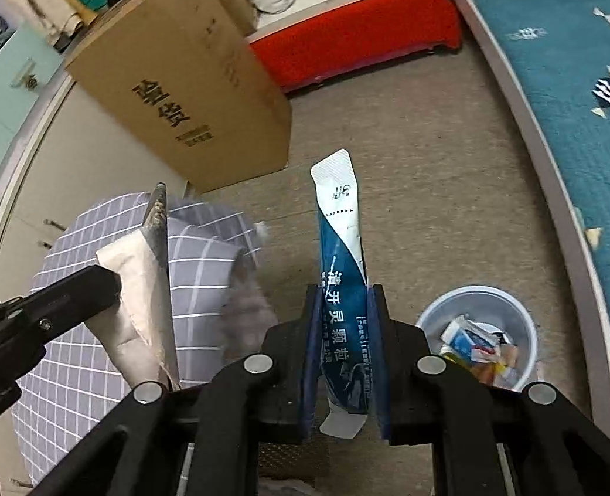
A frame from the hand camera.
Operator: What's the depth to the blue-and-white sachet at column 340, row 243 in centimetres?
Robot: 13 centimetres.
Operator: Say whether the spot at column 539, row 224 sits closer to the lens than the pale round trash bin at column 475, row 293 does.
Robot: No.
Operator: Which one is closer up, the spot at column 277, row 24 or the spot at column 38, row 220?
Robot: The spot at column 38, row 220.
